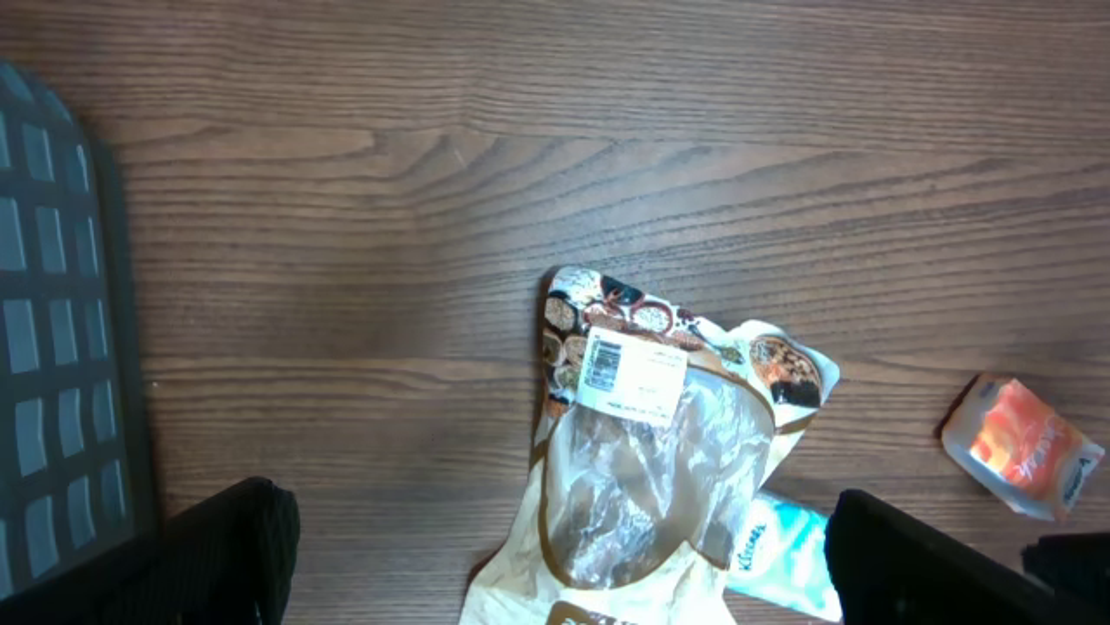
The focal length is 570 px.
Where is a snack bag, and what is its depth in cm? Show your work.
Position in the image: (1015, 445)
Edge pixels: (988, 489), (1052, 409)
Size in pixels = sqrt((1052 - 988)**2 + (489 - 409)**2) = 102 px
True size ~ 5.7 cm
Depth = focal length * true size / size in pixels = 570 * 5.7 / 102 = 31.9 cm
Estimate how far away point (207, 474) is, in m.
0.298
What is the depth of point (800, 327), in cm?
32.7
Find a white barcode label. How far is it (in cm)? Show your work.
Position in the image: (633, 367)
Edge pixels: (582, 365), (680, 390)
Size in pixels = sqrt((680 - 582)**2 + (390 - 365)**2) = 101 px
True size ~ 4.8 cm
Depth = focal length * true size / size in pixels = 570 * 4.8 / 101 = 27.1 cm
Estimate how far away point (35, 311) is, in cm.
20.6
